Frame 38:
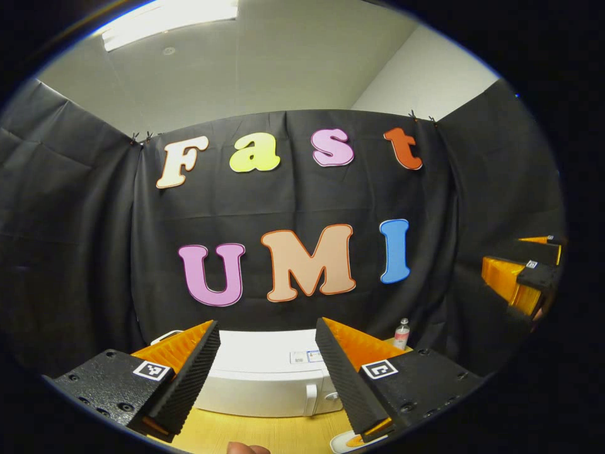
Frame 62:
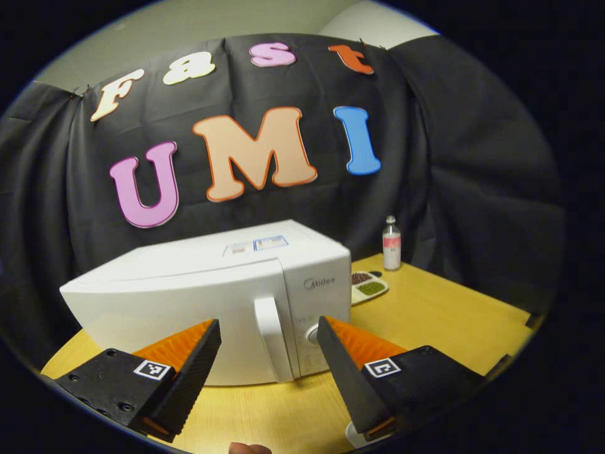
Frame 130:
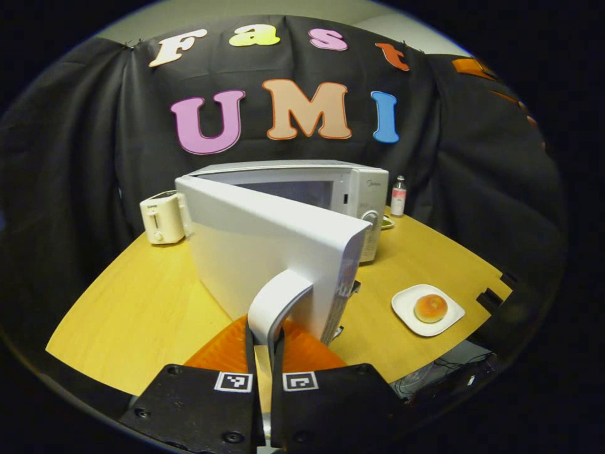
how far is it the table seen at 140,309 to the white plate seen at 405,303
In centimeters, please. 54.4 cm
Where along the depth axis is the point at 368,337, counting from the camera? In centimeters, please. 28.1 cm
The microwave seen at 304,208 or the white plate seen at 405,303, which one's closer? The microwave
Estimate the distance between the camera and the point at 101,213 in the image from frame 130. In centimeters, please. 52.0 cm
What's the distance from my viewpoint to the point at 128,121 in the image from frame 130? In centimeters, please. 52.2 cm
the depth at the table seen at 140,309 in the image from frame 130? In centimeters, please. 27.5 cm
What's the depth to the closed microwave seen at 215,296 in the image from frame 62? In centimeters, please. 17.9 cm
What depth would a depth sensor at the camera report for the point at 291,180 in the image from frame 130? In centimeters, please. 37.9 cm
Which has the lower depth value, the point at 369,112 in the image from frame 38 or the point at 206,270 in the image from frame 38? The point at 206,270 in the image from frame 38
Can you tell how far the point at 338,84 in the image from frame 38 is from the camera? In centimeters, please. 168.0 cm
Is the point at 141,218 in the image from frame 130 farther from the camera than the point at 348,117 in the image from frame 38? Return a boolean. False
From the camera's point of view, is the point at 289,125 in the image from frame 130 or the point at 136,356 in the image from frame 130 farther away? The point at 289,125 in the image from frame 130
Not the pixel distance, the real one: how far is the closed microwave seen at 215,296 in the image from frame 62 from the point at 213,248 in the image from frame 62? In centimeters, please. 12.6 cm
